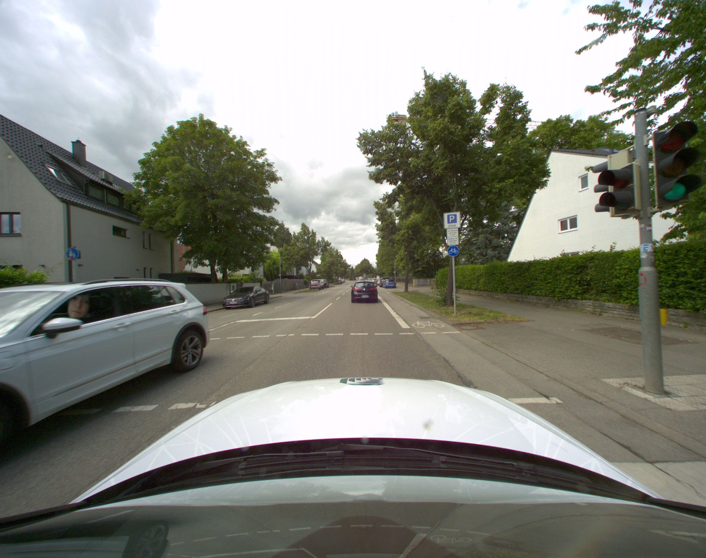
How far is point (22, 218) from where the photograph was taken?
14.2 metres

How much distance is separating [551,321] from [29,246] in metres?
23.9

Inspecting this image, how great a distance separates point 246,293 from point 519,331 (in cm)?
1595

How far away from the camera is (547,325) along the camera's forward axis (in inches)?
289

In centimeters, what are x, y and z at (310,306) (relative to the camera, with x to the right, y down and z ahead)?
(-279, 168, 1560)

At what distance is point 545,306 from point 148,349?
12999 millimetres

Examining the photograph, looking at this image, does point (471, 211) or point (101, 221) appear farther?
point (101, 221)

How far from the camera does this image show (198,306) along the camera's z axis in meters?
5.07

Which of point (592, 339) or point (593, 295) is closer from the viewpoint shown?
point (592, 339)

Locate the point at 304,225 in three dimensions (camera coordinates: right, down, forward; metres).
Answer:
(-8.28, -7.97, 40.82)

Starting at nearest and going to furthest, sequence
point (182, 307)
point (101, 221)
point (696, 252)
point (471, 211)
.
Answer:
point (182, 307) → point (696, 252) → point (471, 211) → point (101, 221)

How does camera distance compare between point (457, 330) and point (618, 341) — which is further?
point (457, 330)

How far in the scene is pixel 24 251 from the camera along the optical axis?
1369 cm

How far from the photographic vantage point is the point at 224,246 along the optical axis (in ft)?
65.5

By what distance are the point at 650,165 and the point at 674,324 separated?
19.3 ft

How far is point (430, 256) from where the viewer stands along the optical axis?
38429 millimetres

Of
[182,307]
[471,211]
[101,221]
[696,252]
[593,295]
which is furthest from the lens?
[101,221]

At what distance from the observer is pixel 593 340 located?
5.67 m

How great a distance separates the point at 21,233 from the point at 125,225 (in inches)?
199

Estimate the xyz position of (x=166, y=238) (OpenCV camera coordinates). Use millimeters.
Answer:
(-14564, -2949, 20126)

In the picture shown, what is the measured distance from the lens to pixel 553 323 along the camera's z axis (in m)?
7.67

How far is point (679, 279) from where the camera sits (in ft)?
20.5

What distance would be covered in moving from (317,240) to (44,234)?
30335mm
